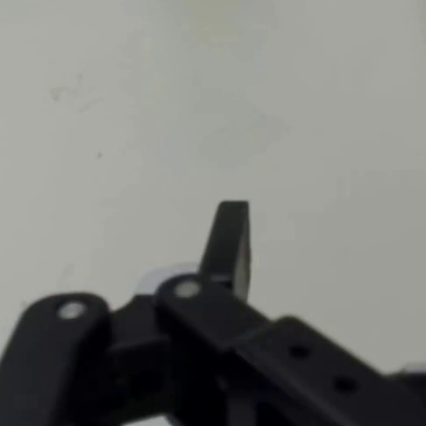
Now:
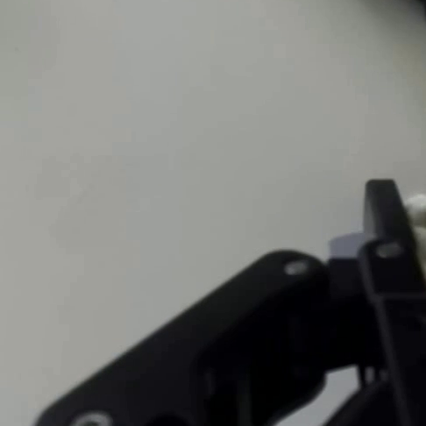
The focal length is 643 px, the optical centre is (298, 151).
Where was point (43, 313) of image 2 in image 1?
[162, 203]
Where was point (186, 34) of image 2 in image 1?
[349, 38]
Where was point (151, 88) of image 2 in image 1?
[306, 68]
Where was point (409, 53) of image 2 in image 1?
out of view
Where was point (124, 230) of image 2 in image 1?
[245, 167]
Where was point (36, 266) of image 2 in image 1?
[170, 166]
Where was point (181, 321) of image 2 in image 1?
on the gripper
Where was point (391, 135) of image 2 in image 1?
out of view
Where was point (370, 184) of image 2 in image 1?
moved
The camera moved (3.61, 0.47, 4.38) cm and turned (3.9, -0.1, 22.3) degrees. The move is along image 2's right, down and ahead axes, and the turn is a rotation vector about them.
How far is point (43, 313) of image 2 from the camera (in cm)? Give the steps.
Same point in image 1: (162, 203)
Lens distortion: small
Corrected for the turn = (162, 203) rotated by (-3.9, 0.1, -22.3) degrees = (200, 294)
Shift in x = 200 - 43 = 157 px
Pixels from centre = 200 - 298 = -98 px
Depth = (focal length * move right - pixels from centre * move ahead) / shift = (643 * 3.61 - (-98) * 4.38) / 157 = (2321.23 - (-429.24)) / 157 = 2750.47 / 157 = 17.5 cm
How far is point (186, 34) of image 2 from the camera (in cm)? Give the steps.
Same point in image 1: (349, 38)
Lens distortion: small
Corrected for the turn = (349, 38) rotated by (-3.9, 0.1, -22.3) degrees = (312, 71)
Shift in x = 312 - 186 = 126 px
Pixels from centre = 312 - 298 = 14 px
Depth = (focal length * move right - pixels from centre * move ahead) / shift = (643 * 3.61 - 14 * 4.38) / 126 = (2321.23 - 61.32) / 126 = 2259.91 / 126 = 17.9 cm
